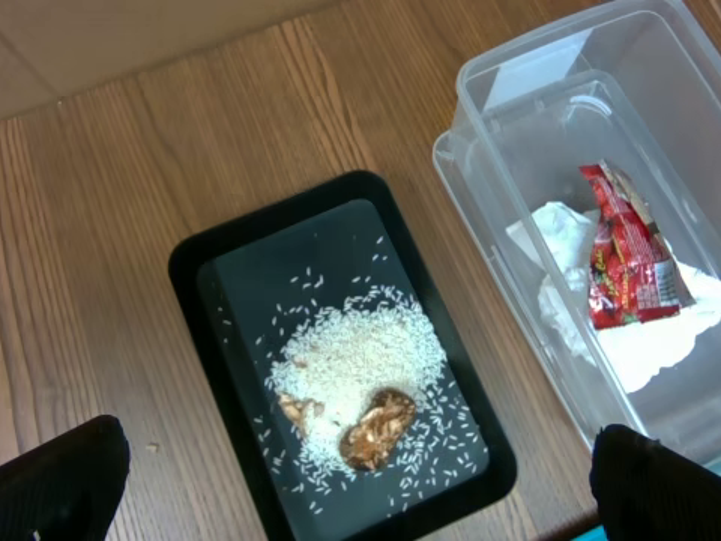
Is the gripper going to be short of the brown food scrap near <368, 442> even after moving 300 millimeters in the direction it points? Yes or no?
no
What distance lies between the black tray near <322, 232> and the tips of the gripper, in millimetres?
~336 millimeters
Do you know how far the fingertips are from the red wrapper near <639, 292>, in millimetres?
~335 millimeters
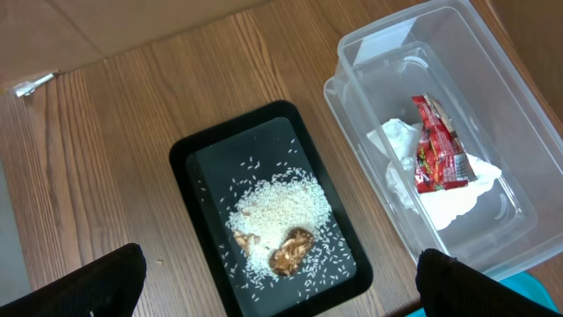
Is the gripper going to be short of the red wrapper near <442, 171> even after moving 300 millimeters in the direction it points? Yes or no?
no
